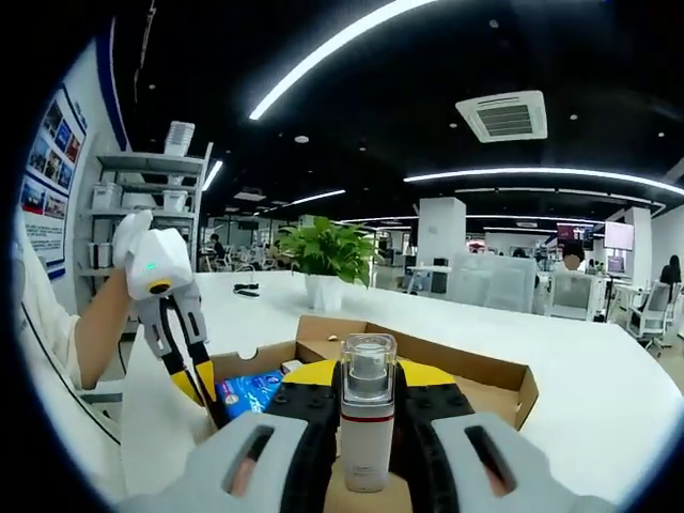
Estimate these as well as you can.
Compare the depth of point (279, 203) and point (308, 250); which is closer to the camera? Point (308, 250)
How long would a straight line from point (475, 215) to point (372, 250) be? 505cm
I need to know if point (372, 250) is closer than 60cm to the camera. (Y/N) N
